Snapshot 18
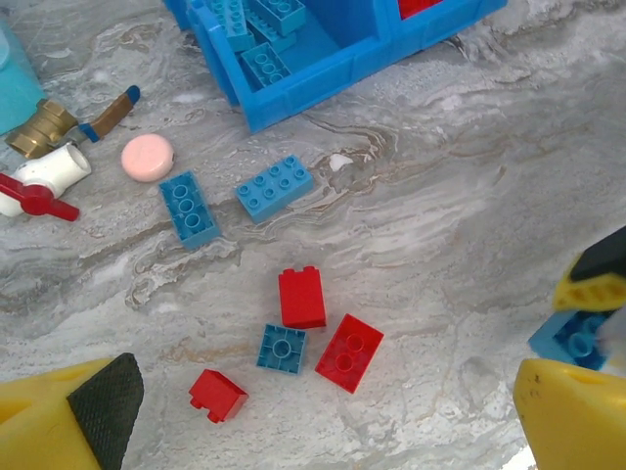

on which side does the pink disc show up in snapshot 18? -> left
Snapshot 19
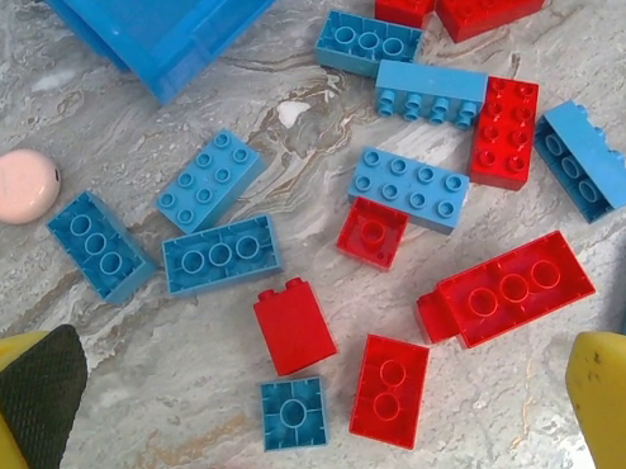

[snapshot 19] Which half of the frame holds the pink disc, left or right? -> left
